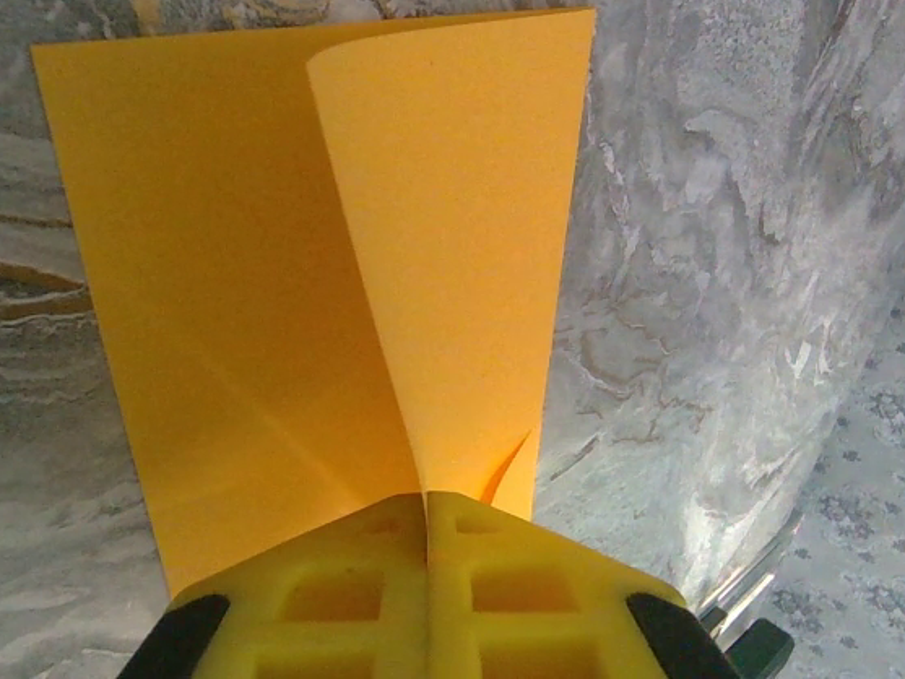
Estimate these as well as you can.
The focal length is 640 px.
(1) Tell me the gap between the fingertips and the paper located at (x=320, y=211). Tell me briefly.
Solution: Roughly 4.9 centimetres.
